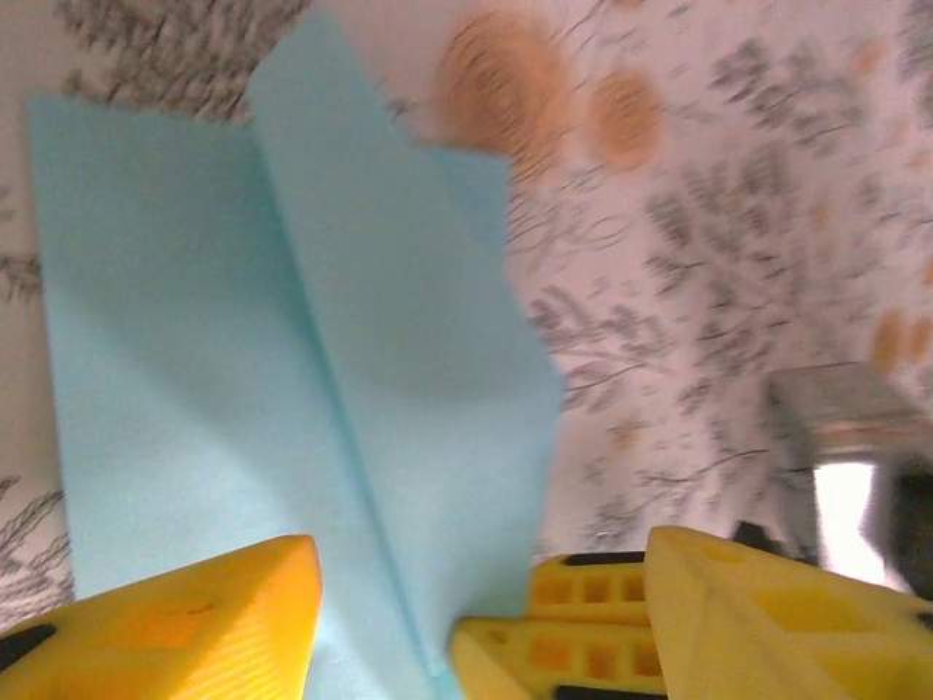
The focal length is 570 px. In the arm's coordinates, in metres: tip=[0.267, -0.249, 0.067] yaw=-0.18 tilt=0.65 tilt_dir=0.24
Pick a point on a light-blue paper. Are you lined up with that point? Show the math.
Light-blue paper: at (296, 349)
Where the gripper would land if lowered straight down: (360, 464)
Gap right in the picture ≈ -0.012 m
Gap up in the picture ≈ 0.029 m
Picture right, in the arm's axes = (cos(yaw), sin(yaw)) = (cos(-0.18), sin(-0.18)) = (0.984, -0.179)
Picture up, in the arm's axes = (-sin(yaw), cos(yaw)) = (0.179, 0.984)
Move = gap right × picture right + gap up × picture up = -0.012 × (0.984, -0.179) + 0.029 × (0.179, 0.984) = (-0.007, 0.031) m
New position = tip + move = (0.267, -0.249) + (-0.007, 0.031) = (0.260, -0.218) m
Distance to move = √((-0.007)² + 0.031²) = 0.032 m
Lined up (within 0.02 m)? 0.032 ≥ 0.02, so no
